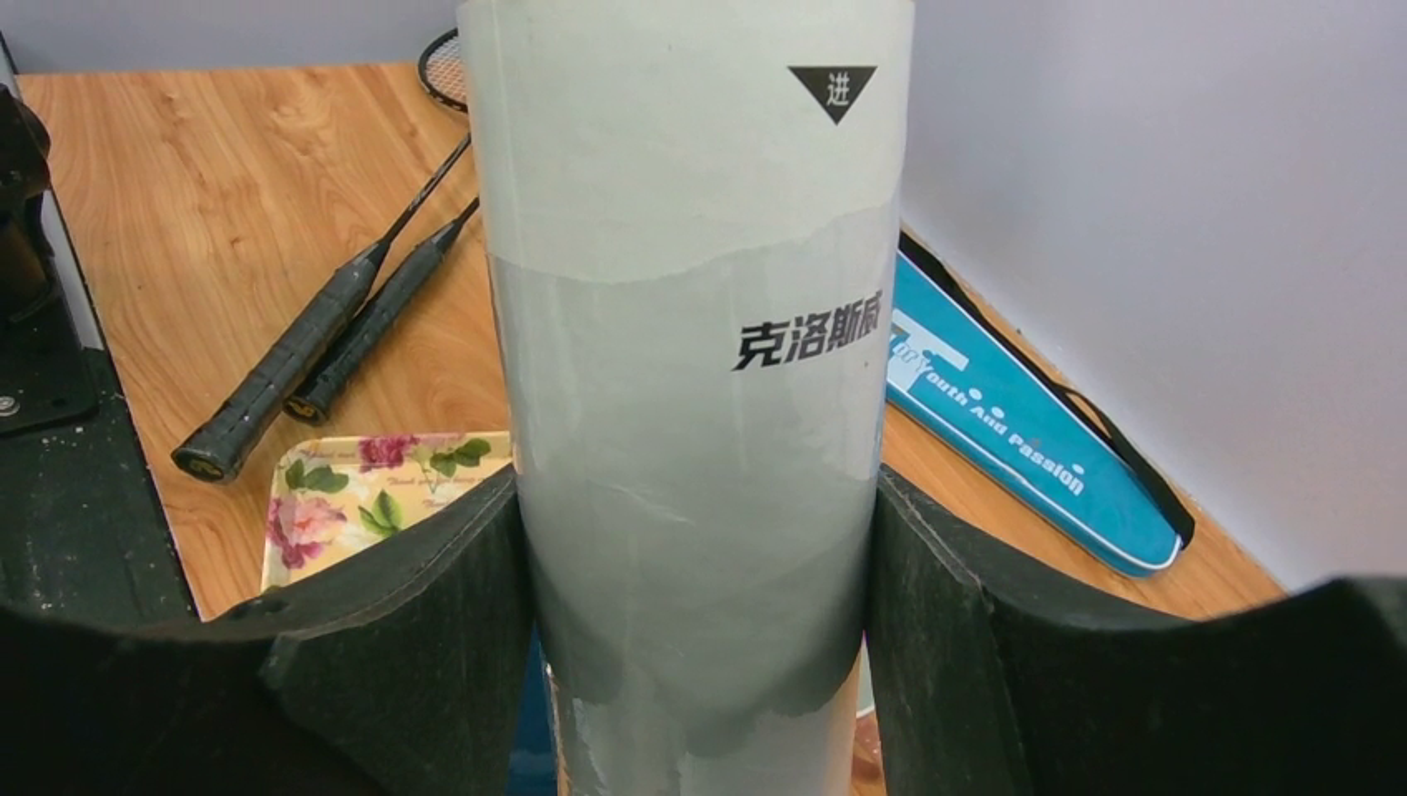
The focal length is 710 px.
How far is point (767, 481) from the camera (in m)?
0.09
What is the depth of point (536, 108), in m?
0.07
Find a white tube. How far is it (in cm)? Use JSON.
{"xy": [691, 120], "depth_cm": 7.4}
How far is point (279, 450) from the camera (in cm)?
41.3
